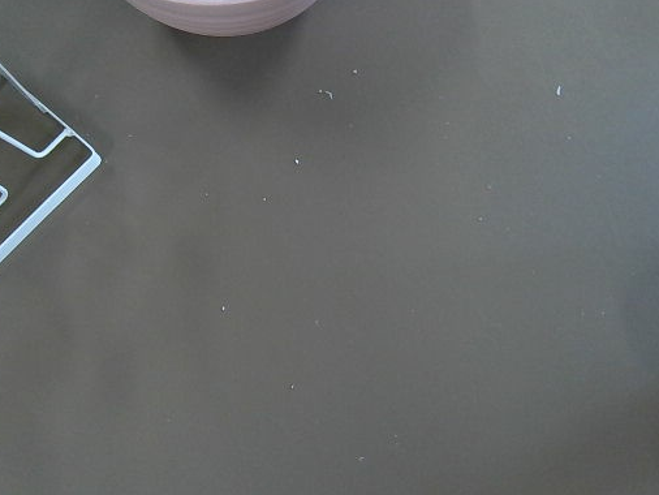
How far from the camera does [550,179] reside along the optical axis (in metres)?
0.43

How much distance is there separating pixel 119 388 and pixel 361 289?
0.542 ft

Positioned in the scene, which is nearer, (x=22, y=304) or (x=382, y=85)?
(x=22, y=304)

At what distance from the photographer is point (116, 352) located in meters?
0.38

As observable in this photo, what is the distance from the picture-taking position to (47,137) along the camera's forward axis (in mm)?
407

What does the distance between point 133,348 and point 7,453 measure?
0.10 metres

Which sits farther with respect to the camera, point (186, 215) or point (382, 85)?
point (382, 85)

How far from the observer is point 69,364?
1.241 feet

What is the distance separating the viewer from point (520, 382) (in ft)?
1.30

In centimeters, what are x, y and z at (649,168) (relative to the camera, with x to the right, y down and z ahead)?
(22.6, -5.6, 43.3)

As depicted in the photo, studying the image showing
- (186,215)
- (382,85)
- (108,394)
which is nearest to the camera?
(108,394)

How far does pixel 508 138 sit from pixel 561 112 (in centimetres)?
4.6

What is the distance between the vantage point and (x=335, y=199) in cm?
41.3

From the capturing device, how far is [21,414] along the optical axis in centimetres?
37.0

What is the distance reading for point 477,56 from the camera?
0.44 metres

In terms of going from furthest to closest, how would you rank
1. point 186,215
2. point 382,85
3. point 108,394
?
point 382,85 → point 186,215 → point 108,394

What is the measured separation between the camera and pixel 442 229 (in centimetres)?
41.3

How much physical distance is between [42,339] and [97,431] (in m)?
0.07

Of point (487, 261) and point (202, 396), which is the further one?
point (487, 261)

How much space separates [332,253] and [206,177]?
0.10 m

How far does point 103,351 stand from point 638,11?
1.501ft

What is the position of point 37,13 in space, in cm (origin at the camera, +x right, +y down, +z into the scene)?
(-21.1, -16.8, 42.6)

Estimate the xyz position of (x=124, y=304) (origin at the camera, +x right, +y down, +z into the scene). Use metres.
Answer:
(-0.132, 0.036, 0.388)
